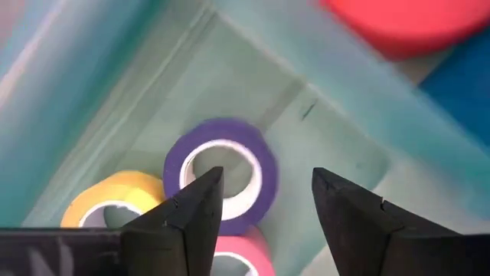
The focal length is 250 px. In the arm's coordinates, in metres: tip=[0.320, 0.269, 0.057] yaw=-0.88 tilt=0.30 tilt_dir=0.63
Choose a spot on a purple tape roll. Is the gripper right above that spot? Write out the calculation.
Purple tape roll: pixel (227, 133)
Spot straight below the gripper: (265, 174)
Offset right in the picture ≈ -0.020 m
Offset up in the picture ≈ 0.022 m
Picture right, in the arm's axes = (cos(yaw), sin(yaw)) = (cos(-0.88), sin(-0.88)) = (0.637, -0.771)
Picture up, in the arm's axes = (-sin(yaw), cos(yaw)) = (0.771, 0.637)
Move = offset right · picture right + offset up · picture up = -0.020 · (0.637, -0.771) + 0.022 · (0.771, 0.637) = (0.004, 0.029) m
Goal = tip + move = (0.320, 0.269) + (0.004, 0.029) = (0.324, 0.298) m
Length of the move = √(0.004² + 0.029²) = 0.029 m
Lined up (within 0.02 m)? 0.029 ≥ 0.02, so no
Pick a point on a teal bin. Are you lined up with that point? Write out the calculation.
Teal bin: pixel (136, 68)
Spot straight below the gripper: (265, 174)
Offset right in the picture ≈ -0.074 m
Offset up in the picture ≈ 0.058 m
Picture right, in the arm's axes = (cos(yaw), sin(yaw)) = (cos(-0.88), sin(-0.88)) = (0.637, -0.771)
Picture up, in the arm's axes = (-sin(yaw), cos(yaw)) = (0.771, 0.637)
Move = offset right · picture right + offset up · picture up = -0.074 · (0.637, -0.771) + 0.058 · (0.771, 0.637) = (-0.002, 0.094) m
Goal = tip + move = (0.320, 0.269) + (-0.002, 0.094) = (0.318, 0.363) m
Length of the move = √((-0.002)² + 0.094²) = 0.094 m
Lined up (within 0.02 m)? 0.094 ≥ 0.02, so no
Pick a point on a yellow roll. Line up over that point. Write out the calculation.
Yellow roll: pixel (130, 190)
Spot straight below the gripper: (265, 174)
Offset right in the picture ≈ -0.071 m
Offset up in the picture ≈ -0.009 m
Picture right, in the arm's axes = (cos(yaw), sin(yaw)) = (cos(-0.88), sin(-0.88)) = (0.637, -0.771)
Picture up, in the arm's axes = (-sin(yaw), cos(yaw)) = (0.771, 0.637)
Move = offset right · picture right + offset up · picture up = -0.071 · (0.637, -0.771) + (-0.009) · (0.771, 0.637) = (-0.052, 0.049) m
Goal = tip + move = (0.320, 0.269) + (-0.052, 0.049) = (0.268, 0.318) m
Length of the move = √((-0.052)² + 0.049²) = 0.071 m
Lined up to begin with (within 0.02 m)? 0.071 ≥ 0.02, so no
